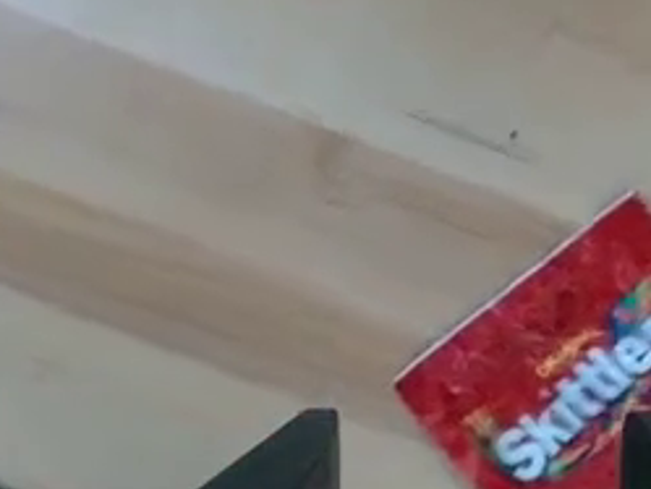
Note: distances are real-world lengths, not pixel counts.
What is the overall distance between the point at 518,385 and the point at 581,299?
0.028 m

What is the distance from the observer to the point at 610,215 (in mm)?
214

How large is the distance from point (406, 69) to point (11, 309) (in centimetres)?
13.9

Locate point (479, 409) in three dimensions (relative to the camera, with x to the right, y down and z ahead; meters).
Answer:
(0.042, 0.045, 0.227)

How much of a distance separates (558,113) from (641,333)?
0.061m

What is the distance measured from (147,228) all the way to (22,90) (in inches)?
2.10

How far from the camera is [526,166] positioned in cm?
22.0

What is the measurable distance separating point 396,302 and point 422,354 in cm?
1.6

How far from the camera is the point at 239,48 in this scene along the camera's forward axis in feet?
0.781

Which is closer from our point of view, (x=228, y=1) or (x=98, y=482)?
(x=228, y=1)

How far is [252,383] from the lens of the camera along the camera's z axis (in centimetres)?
24.8

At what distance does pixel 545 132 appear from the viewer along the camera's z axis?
217 millimetres

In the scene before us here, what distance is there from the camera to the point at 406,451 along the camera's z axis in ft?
0.778

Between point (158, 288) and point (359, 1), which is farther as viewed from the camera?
point (158, 288)

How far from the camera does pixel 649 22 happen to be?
20.7 cm

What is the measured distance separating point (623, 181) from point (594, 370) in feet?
0.162

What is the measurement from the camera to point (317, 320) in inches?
9.46

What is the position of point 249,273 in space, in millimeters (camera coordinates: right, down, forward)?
(-21, 8, 244)

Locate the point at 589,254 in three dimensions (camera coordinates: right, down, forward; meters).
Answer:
(0.069, 0.003, 0.216)

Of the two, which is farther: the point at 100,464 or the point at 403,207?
the point at 100,464

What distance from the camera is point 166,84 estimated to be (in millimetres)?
245
